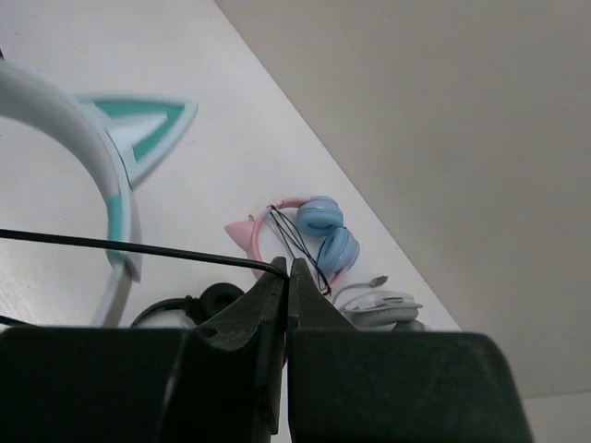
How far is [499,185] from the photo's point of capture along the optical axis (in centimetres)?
65.4

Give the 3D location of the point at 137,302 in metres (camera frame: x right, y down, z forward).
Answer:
(-0.210, 0.105, 0.455)

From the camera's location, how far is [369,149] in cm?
78.1

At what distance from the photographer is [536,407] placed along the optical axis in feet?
2.47

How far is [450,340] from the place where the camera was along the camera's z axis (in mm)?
33

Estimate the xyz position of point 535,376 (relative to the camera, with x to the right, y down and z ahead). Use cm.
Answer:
(49.1, 33.4, 76.0)

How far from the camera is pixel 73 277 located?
427mm

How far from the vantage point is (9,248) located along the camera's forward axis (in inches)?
15.91

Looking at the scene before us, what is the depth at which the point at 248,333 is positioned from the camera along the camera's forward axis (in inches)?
2.84

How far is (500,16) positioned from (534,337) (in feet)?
1.98

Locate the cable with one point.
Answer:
[138, 249]

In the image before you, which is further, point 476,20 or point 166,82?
point 166,82

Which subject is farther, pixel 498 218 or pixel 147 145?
pixel 498 218

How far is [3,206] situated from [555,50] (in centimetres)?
77.3

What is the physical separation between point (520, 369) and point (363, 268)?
419 millimetres

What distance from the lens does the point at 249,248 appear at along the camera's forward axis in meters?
0.57

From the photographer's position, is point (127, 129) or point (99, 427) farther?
point (127, 129)

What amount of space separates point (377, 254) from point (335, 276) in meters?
0.18
